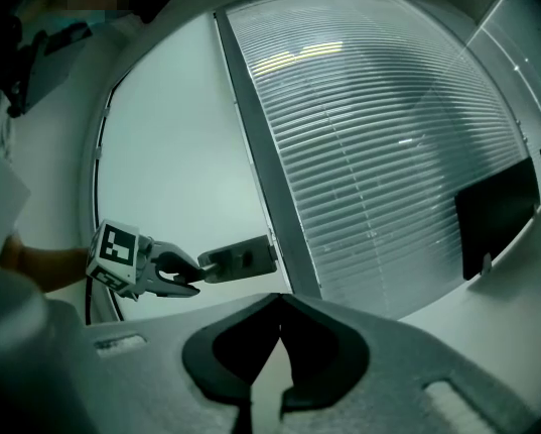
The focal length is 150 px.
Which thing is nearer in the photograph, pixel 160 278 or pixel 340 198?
pixel 160 278

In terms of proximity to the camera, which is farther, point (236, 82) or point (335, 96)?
point (236, 82)

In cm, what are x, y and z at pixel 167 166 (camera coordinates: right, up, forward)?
(-32.2, 15.7, 41.7)

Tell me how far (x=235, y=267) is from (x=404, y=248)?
377mm

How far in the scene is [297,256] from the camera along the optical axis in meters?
0.31

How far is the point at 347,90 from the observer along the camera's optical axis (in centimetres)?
30.7

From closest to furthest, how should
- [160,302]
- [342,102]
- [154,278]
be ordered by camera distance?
[154,278], [342,102], [160,302]

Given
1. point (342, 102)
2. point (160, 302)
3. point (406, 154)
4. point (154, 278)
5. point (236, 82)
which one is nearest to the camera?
point (154, 278)

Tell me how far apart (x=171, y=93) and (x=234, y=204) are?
1.750 ft

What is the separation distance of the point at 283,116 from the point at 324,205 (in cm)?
24.7

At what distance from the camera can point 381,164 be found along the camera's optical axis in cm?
29.1

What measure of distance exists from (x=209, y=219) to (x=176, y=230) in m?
0.12

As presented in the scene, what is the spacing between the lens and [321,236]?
1.047 feet

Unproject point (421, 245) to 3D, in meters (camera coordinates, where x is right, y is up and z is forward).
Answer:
(0.355, -0.070, 0.260)

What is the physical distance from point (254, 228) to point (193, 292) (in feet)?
0.62

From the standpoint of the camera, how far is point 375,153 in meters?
0.29

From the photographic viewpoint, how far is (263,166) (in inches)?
12.93

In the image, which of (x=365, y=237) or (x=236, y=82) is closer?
(x=365, y=237)

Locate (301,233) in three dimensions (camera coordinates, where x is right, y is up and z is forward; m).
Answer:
(0.064, -0.034, 0.307)

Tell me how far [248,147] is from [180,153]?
0.721 feet

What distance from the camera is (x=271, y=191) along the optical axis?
12.72 inches

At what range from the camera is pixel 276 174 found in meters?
0.32

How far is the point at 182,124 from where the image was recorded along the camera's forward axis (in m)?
0.41
